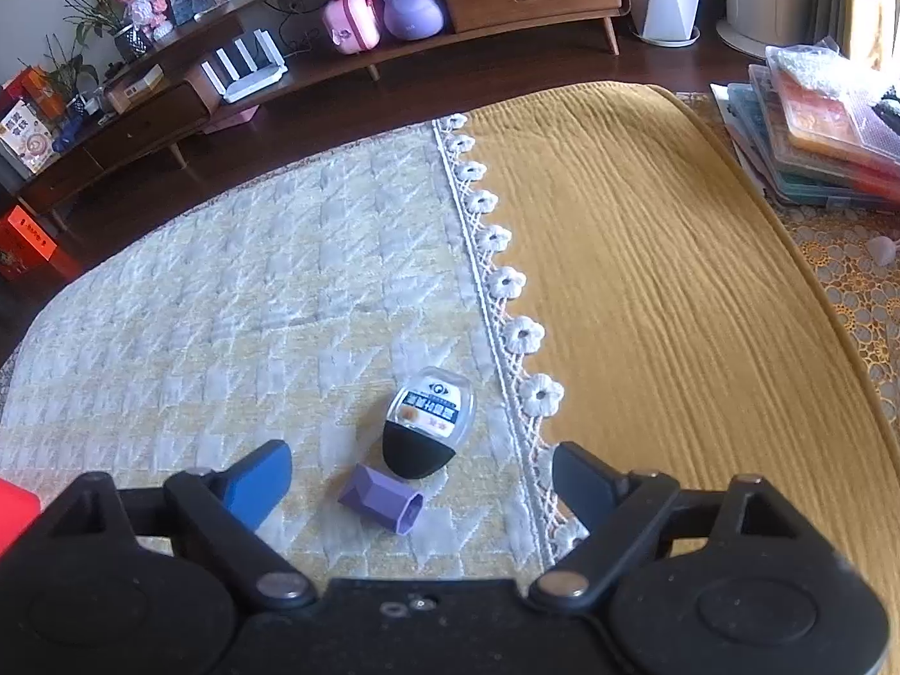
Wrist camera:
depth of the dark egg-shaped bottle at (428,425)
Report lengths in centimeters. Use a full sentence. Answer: The range from the camera to the dark egg-shaped bottle at (428,425) is 20.9 cm.
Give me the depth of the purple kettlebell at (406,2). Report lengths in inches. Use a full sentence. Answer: The purple kettlebell at (406,2) is at a depth of 43.0 in.
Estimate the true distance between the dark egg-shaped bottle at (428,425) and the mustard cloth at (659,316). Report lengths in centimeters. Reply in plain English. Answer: Straight-line distance, the dark egg-shaped bottle at (428,425) to the mustard cloth at (659,316): 12.6 cm.
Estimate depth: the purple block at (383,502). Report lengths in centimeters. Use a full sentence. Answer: The purple block at (383,502) sits 19.6 cm from the camera.
